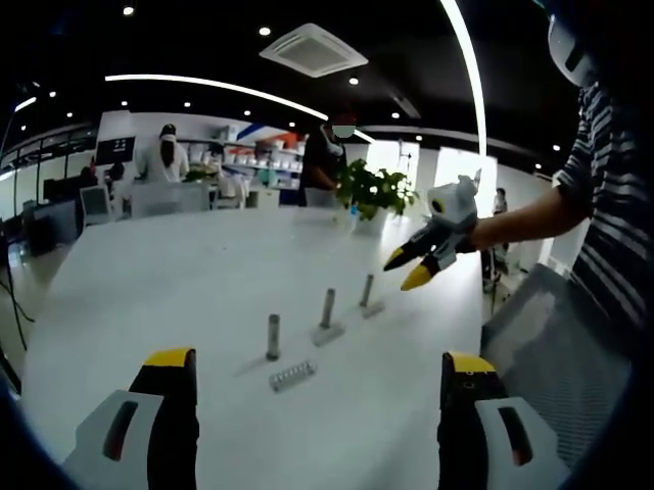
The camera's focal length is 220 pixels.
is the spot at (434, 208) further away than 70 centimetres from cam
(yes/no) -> no
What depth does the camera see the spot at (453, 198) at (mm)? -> About 266 millimetres.
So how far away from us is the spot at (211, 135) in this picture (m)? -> I'd say 4.017 metres.
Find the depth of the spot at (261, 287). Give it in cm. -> About 37.6 centimetres.
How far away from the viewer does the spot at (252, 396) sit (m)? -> That's 0.168 metres.
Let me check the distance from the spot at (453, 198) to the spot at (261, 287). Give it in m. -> Around 0.350 metres.
